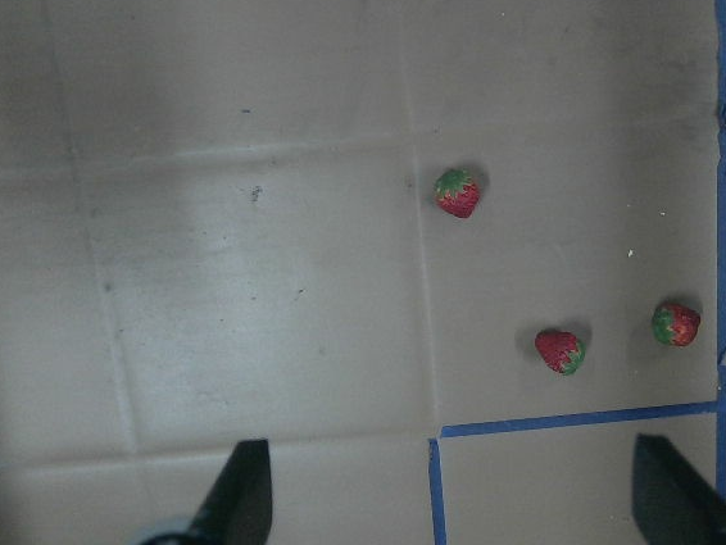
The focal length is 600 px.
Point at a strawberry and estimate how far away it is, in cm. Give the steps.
Position in the image: (457, 189)
Endpoints: (436, 181), (476, 201)
Size in the image = sqrt((476 - 436)^2 + (201 - 181)^2) = 45 px
Physical size ≈ 3.3 cm
Distance = focal length * physical size / size in the image = 600 * 3.3 / 45 = 44.0 cm
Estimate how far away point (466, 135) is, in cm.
44.5
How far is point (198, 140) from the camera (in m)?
0.44
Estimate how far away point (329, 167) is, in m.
0.45
